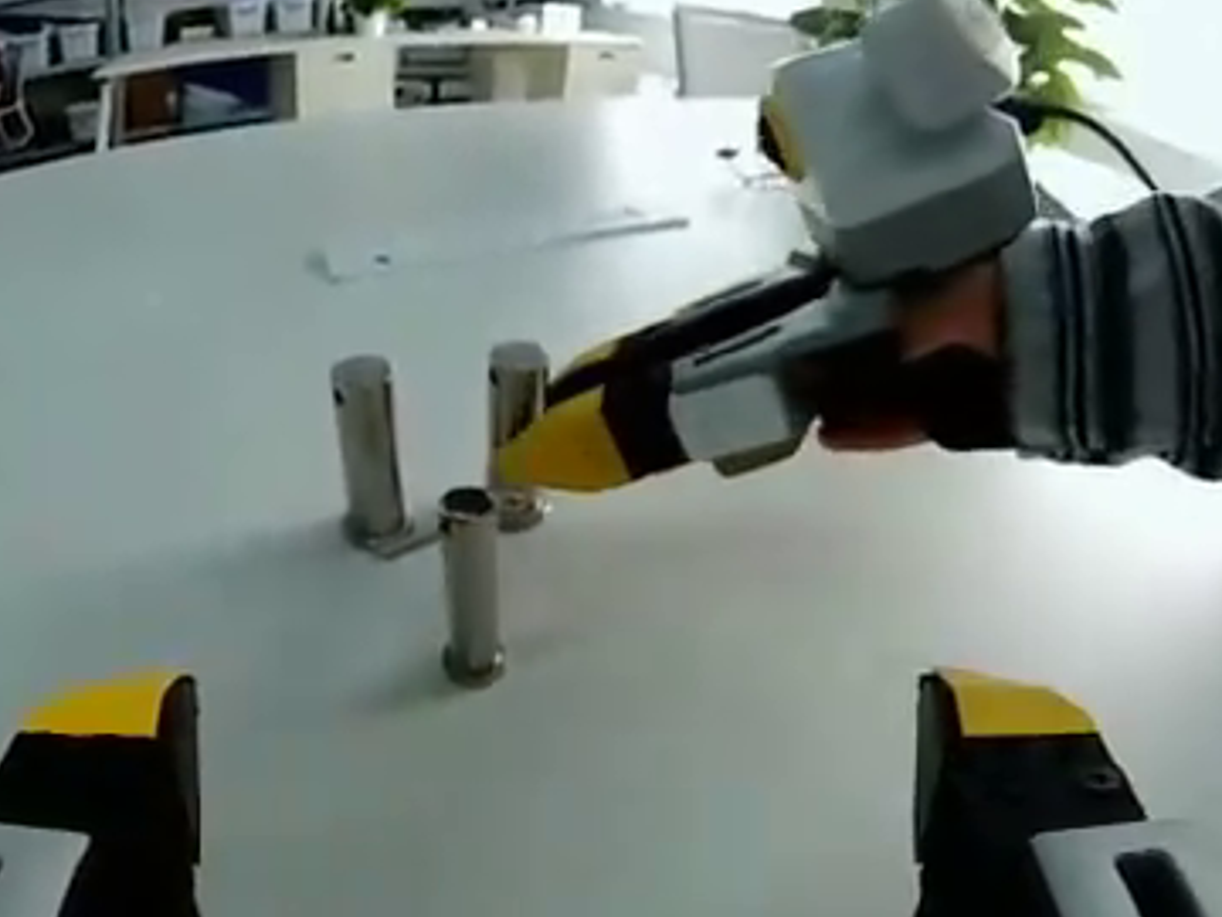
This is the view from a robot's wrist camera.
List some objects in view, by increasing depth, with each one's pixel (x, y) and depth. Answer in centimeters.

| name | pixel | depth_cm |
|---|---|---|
| silver metal cylinder | [473, 657] | 18.9 |
| silver metal cylinder | [517, 371] | 22.6 |
| silver metal cylinder | [375, 514] | 23.4 |
| white chair | [717, 52] | 161.0 |
| white desk | [313, 76] | 257.5 |
| white storage bin | [76, 42] | 375.1 |

